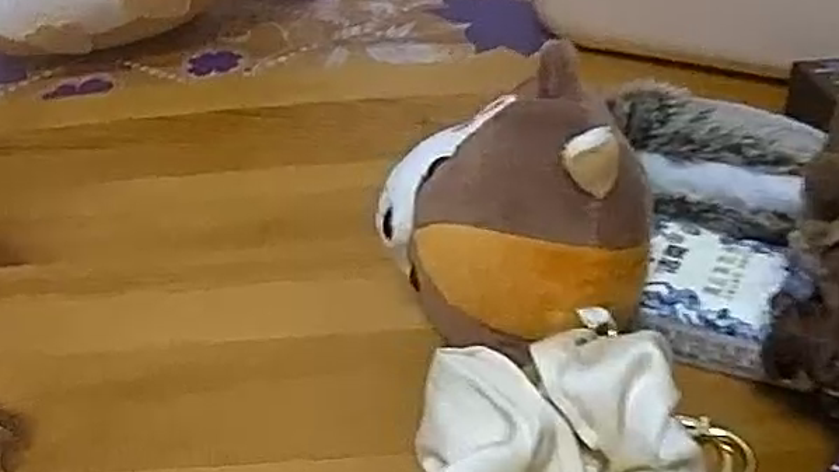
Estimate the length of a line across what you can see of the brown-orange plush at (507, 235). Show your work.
Physical size ≈ 6.5 cm
Endpoints: (416, 293), (636, 154)
Size in pixels = √((636 − 416)² + (293 − 154)²) = 260 px
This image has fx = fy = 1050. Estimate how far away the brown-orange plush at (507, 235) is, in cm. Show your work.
Distance = focal length × physical size ÷ size in pixels = 1050 × 6.5 ÷ 260 = 26.2 cm
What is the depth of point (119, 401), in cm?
27.6
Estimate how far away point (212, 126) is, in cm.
39.2
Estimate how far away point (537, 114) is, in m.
0.253
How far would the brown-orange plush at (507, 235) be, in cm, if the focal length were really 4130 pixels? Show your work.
Distance = focal length × physical size ÷ size in pixels = 4130 × 6.5 ÷ 260 = 103.2 cm
